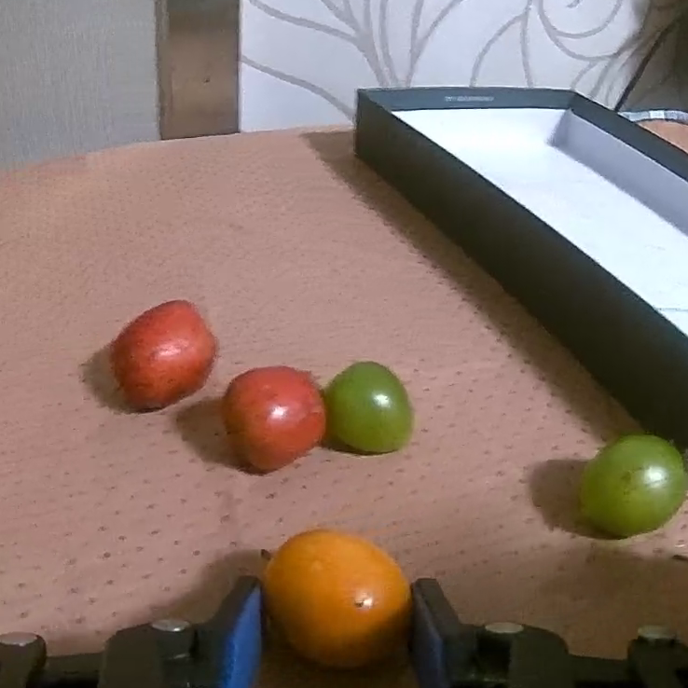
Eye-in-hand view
**Question:** Would the brown dotted cloth at pixel (31, 506) be on the right or left hand side of a person looking over the camera's shoulder?
**Answer:** Left.

**Question:** If the orange fruit at pixel (337, 595) were pushed straight toward the red fruit at pixel (165, 350), which way would it move from the camera's view, left or right?
**Answer:** Left.

**Question:** If the orange fruit at pixel (337, 595) were stacked directly on top of the red fruit at pixel (165, 350), which way would the orange fruit at pixel (337, 595) have to shift sideways in the image: left or right?
**Answer:** Left.

**Question:** With view-space z negative in front of the camera, would the red fruit at pixel (165, 350) or the orange fruit at pixel (337, 595) have a z of greater magnitude? Answer the orange fruit at pixel (337, 595) or the red fruit at pixel (165, 350).
**Answer:** The red fruit.

